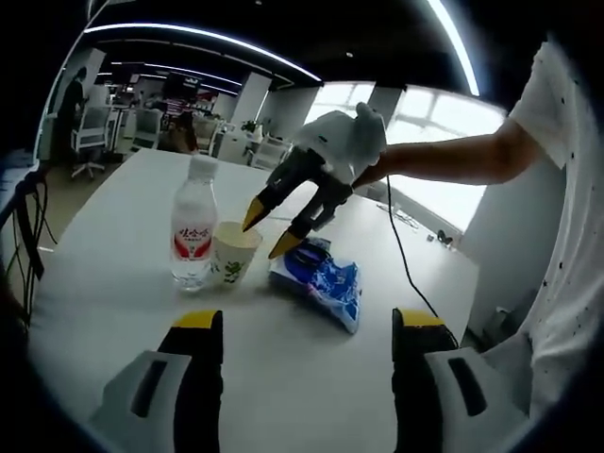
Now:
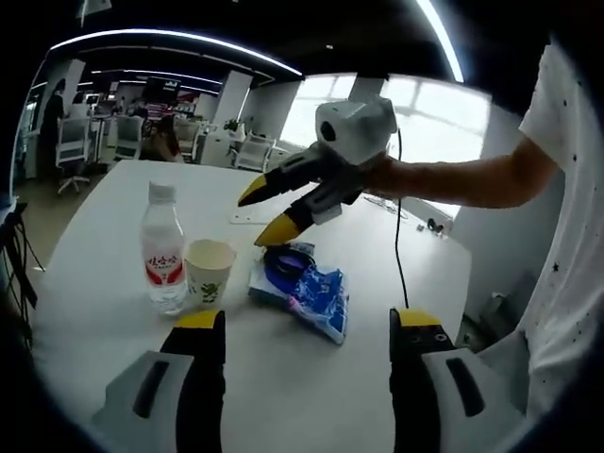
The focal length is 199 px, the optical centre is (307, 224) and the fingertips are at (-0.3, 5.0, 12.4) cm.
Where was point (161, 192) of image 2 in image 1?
[203, 167]
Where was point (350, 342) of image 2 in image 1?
[362, 333]
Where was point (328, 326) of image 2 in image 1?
[344, 313]
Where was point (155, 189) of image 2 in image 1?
[197, 163]
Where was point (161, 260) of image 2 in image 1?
[193, 233]
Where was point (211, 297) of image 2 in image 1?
[233, 277]
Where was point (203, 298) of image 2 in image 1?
[225, 277]
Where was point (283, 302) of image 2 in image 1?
[302, 288]
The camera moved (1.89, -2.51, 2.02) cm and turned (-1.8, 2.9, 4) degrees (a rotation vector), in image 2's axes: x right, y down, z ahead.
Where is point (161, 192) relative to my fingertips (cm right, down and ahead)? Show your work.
Match in image 1: (203, 167)
Lens distortion: large, but it mostly cancels out here
Corrected for the turn = (203, 167) rotated by (1.8, -2.9, -4) degrees = (185, 166)
Shift in y = 166 − 192 = -26 px
Pixels from centre = 166 − 224 = -58 px
Depth = (focal length × move down − pixels from centre × move ahead) ÷ shift = (199 × (-2.51) − (-58) × 2.02) ÷ (-26) = (-499.49 − (-117.16)) ÷ (-26) = -382.33 ÷ (-26) = 14.7 cm
Right of the camera ≈ -13.6 cm
Down from the camera ≈ -2.9 cm
From the fingertips = (right, down, depth) − fingertips = (-13.6, -2.9, 14.7) − (-0.3, 5.0, 12.4) = (-13.3, -7.9, 2.3) cm
Would the fingertips close on that exact spot? no
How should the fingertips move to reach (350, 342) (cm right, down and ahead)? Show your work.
Match in image 1: (362, 333)
Lens distortion: too large to triangulate
Depth ≈ 27.2 cm
Right of the camera ≈ 6.9 cm
Down from the camera ≈ 18.8 cm
From the fingertips = (right, down, depth) − fingertips = (6.9, 18.8, 27.2) − (-0.3, 5.0, 12.4) = (7.2, 13.8, 14.8) cm
Would the fingertips close on that exact spot? no
